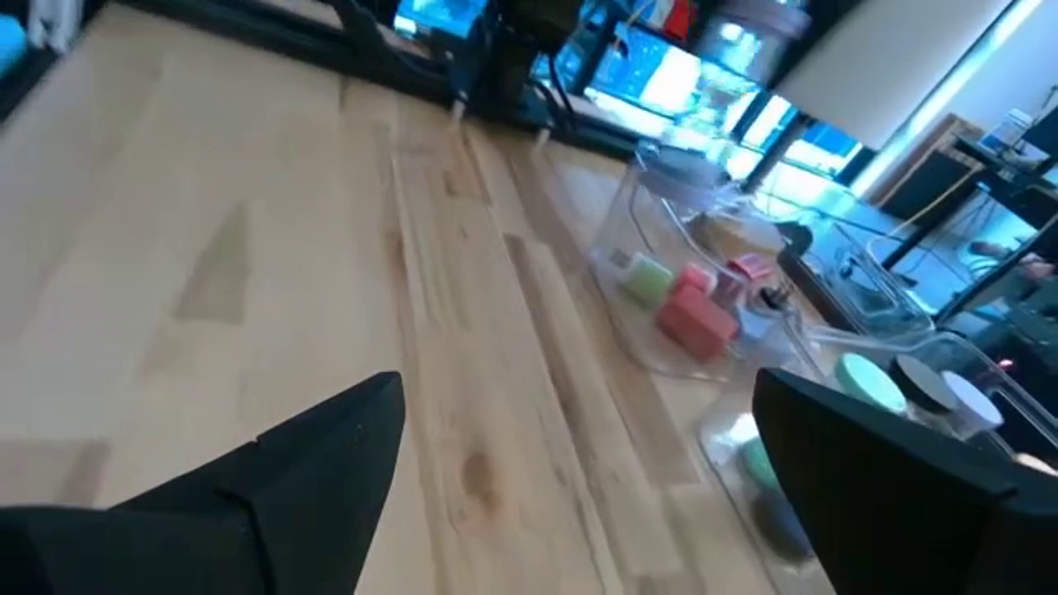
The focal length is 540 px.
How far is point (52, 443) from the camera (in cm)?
20.3
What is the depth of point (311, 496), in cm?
7.0
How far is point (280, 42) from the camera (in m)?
0.509
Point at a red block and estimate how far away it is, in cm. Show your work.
Pixel: (696, 323)
Opposite edges: (667, 300), (725, 345)
Size in the image = sqrt((725 - 667)^2 + (345 - 300)^2) = 73 px
Real size ≈ 5.9 cm
Depth = focal length * real size / size in the image = 540 * 5.9 / 73 = 43.6 cm
